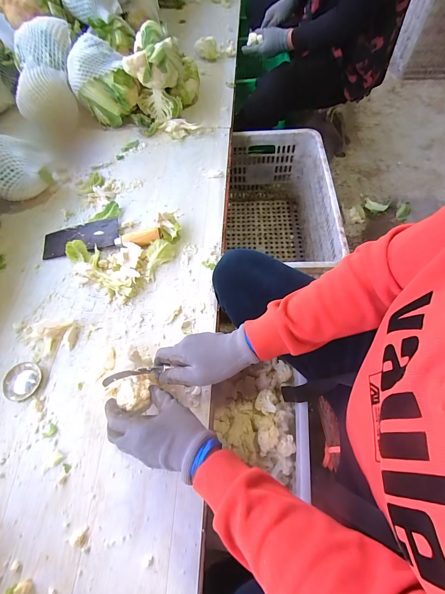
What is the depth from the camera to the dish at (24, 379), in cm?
49.4
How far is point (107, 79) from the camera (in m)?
0.72
